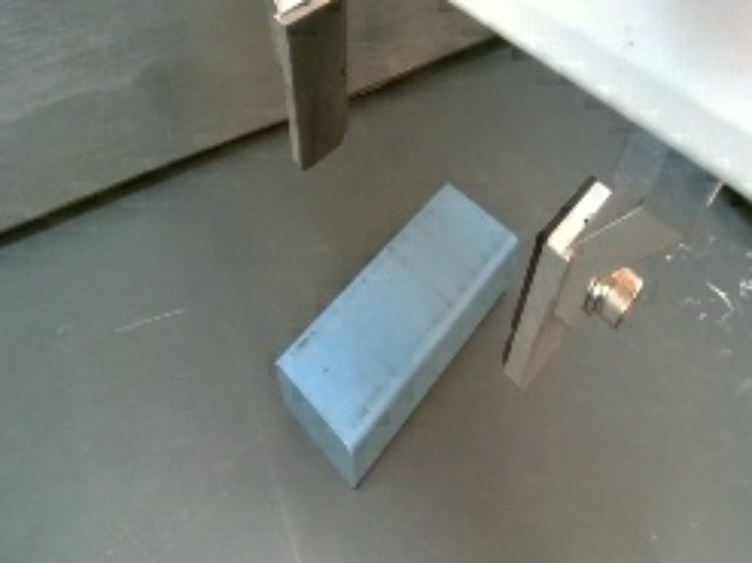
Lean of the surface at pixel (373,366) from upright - 89°
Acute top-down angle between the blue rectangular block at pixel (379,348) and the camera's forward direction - 44°
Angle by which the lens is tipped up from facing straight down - 42°
